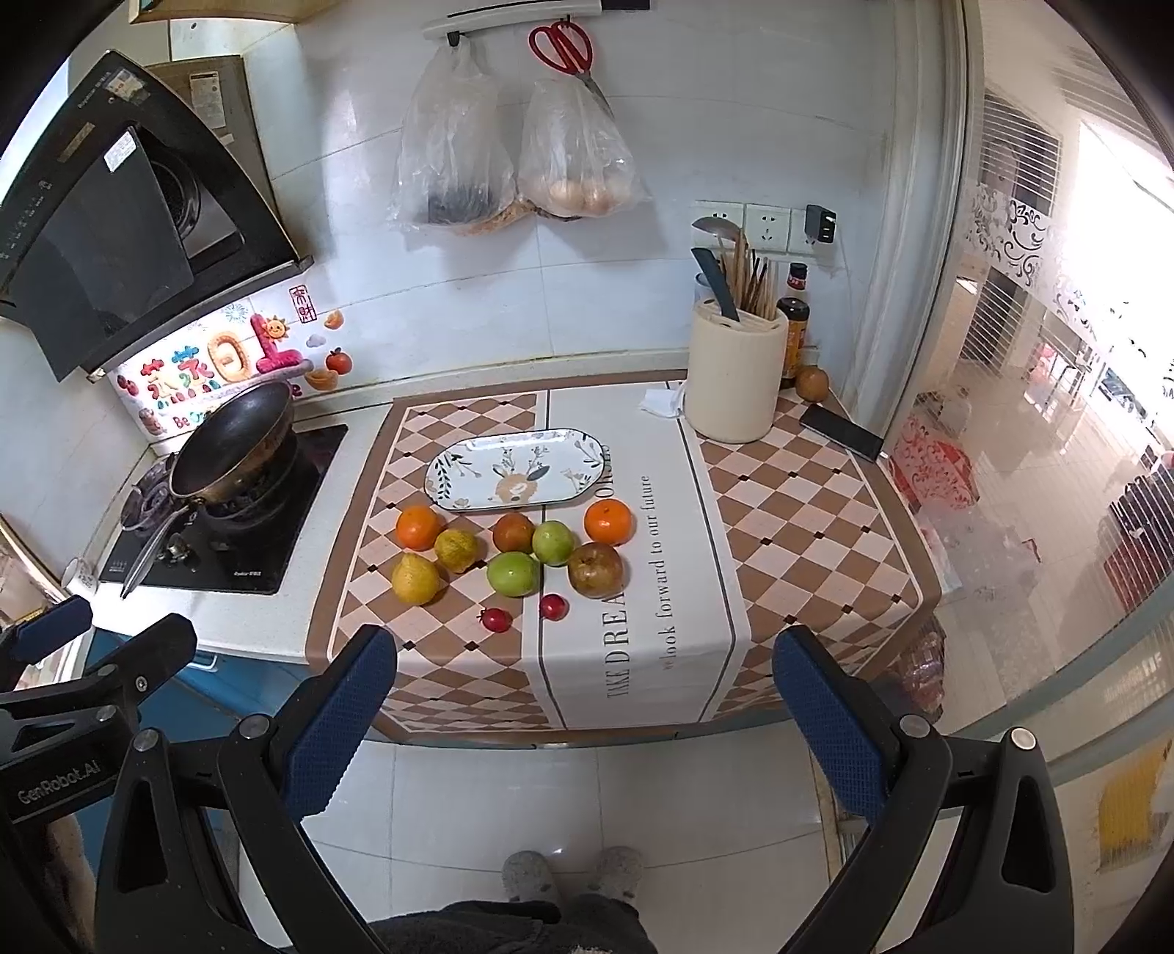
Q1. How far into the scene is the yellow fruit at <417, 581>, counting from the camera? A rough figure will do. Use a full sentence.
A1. Looking through the camera, the yellow fruit at <417, 581> is about 20 in away.

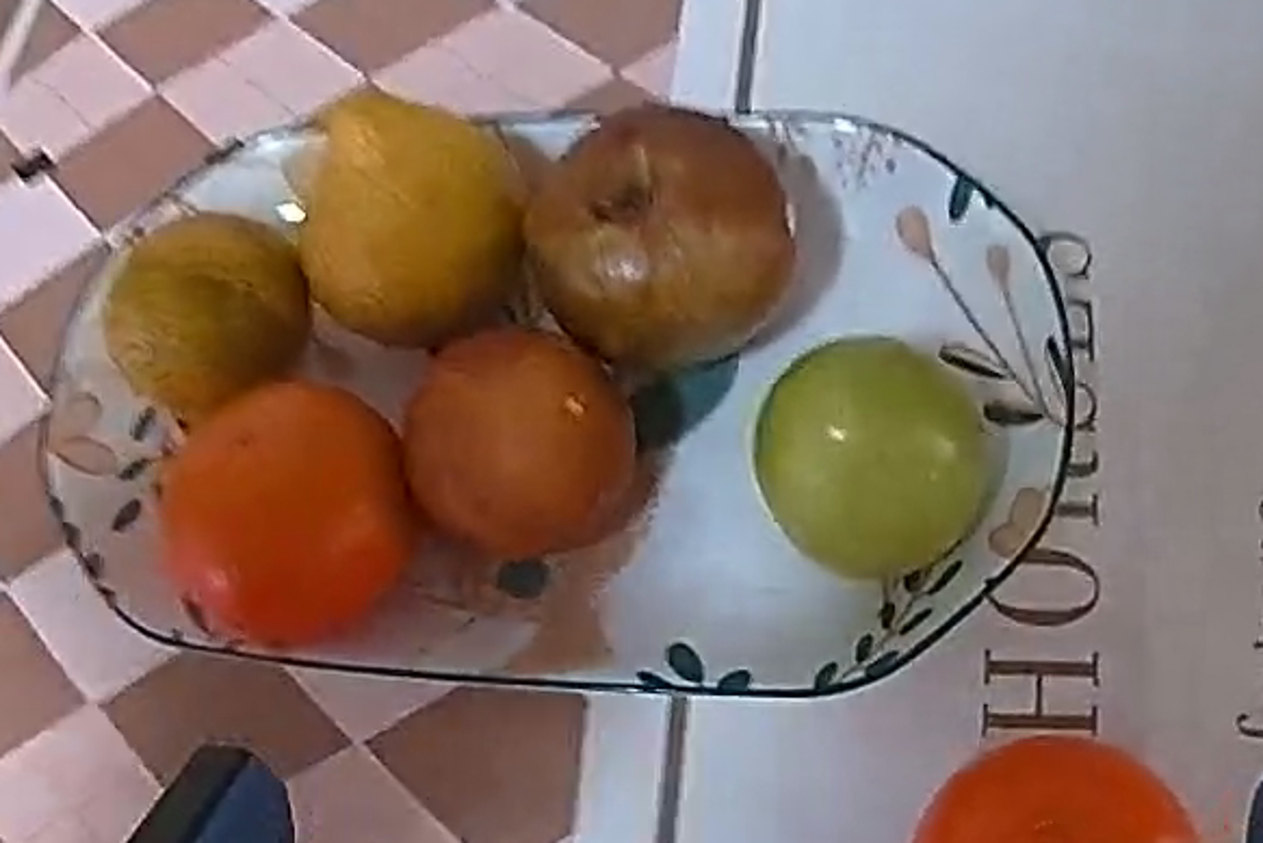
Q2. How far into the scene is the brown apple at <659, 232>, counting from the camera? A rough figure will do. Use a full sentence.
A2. Looking through the camera, the brown apple at <659, 232> is about 12 in away.

